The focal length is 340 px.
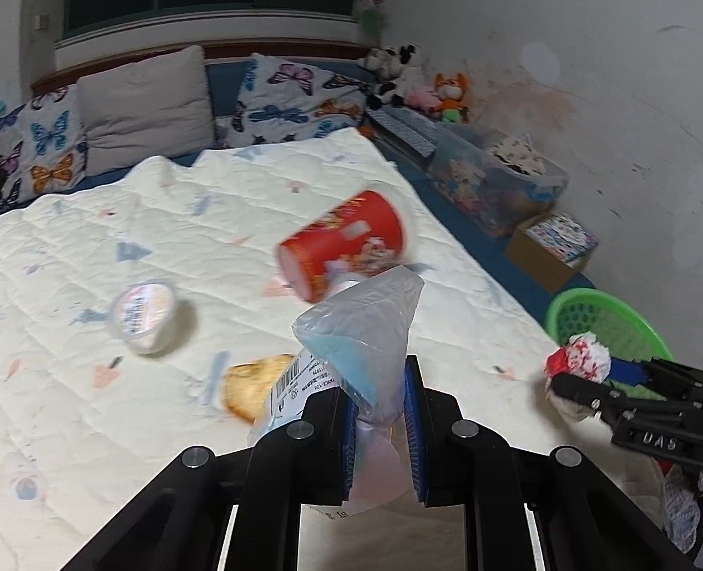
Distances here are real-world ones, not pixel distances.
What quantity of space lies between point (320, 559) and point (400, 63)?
5.791 ft

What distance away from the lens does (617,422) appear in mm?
134

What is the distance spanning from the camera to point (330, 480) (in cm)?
6.7

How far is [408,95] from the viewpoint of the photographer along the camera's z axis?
1.40 meters

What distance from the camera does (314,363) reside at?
4.72 inches

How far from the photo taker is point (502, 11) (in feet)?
3.10

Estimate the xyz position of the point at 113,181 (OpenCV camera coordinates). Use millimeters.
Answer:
(-956, -405, 1071)

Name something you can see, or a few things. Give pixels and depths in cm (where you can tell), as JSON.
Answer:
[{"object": "red cup", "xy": [344, 249], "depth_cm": 29.0}, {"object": "clear plastic bag", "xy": [364, 335]}, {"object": "clear storage bin", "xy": [494, 185]}, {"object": "lidded tub", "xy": [143, 313], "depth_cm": 24.5}, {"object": "cardboard box", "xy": [552, 249], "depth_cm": 89.9}, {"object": "orange peel", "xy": [253, 385], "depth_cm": 22.0}]

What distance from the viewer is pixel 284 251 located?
0.941 ft

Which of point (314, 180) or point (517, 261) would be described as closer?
point (314, 180)

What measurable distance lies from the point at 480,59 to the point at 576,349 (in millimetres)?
1435

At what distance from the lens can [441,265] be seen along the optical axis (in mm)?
377

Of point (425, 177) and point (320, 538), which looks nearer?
point (320, 538)

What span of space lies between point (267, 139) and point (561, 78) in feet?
3.87

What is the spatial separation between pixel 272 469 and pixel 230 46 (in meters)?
1.96

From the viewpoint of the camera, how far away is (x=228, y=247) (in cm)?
35.5

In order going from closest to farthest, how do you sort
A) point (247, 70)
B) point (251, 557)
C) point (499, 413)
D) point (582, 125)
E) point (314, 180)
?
point (251, 557)
point (499, 413)
point (314, 180)
point (582, 125)
point (247, 70)

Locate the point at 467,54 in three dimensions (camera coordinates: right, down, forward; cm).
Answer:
(49.4, -102.5, 119.7)
